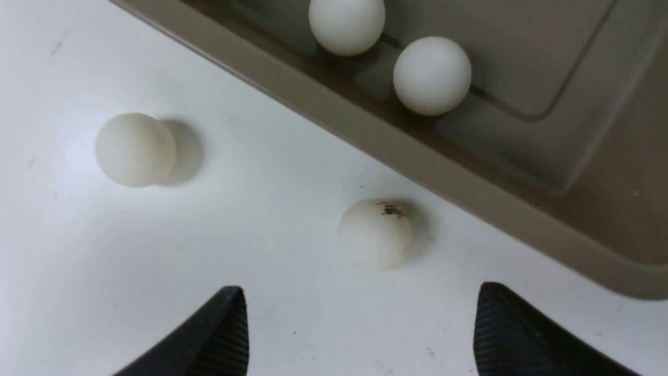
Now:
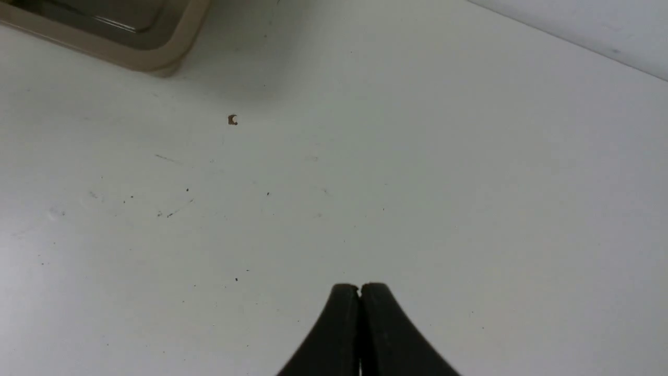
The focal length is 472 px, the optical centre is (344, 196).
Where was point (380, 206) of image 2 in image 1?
out of view
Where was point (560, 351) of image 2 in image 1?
out of view
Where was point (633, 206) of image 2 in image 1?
out of view
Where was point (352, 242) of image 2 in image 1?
out of view
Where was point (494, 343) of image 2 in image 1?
out of view
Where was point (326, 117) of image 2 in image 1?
out of view
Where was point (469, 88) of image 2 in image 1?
out of view
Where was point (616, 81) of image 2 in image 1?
out of view
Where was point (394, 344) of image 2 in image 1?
on the gripper
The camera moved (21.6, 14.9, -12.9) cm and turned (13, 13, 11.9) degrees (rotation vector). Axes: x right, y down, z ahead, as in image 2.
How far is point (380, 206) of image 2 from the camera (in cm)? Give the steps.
Match in image 1: out of view, so can't triangulate
Depth ≈ 42.5 cm
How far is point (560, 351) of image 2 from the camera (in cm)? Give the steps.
Match in image 1: out of view, so can't triangulate
Depth ≈ 42.6 cm
